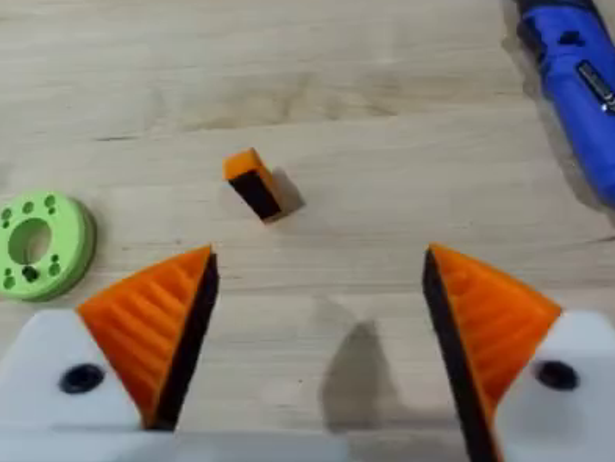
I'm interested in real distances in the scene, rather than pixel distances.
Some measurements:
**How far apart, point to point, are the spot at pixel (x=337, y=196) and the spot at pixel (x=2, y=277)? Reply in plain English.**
Measured point to point, the spot at pixel (x=337, y=196) and the spot at pixel (x=2, y=277) are 26.3 centimeters apart.

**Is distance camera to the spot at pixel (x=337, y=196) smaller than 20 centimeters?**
no

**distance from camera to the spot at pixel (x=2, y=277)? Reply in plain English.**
Looking through the camera, the spot at pixel (x=2, y=277) is about 43.6 centimeters away.

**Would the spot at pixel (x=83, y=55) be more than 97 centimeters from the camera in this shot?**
no

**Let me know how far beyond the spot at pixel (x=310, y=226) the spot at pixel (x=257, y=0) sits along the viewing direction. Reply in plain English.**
The offset in depth of the spot at pixel (x=257, y=0) relative to the spot at pixel (x=310, y=226) is 7.2 centimeters.

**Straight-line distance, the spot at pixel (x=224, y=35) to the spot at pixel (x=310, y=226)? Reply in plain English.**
Measured point to point, the spot at pixel (x=224, y=35) and the spot at pixel (x=310, y=226) are 19.2 centimeters apart.

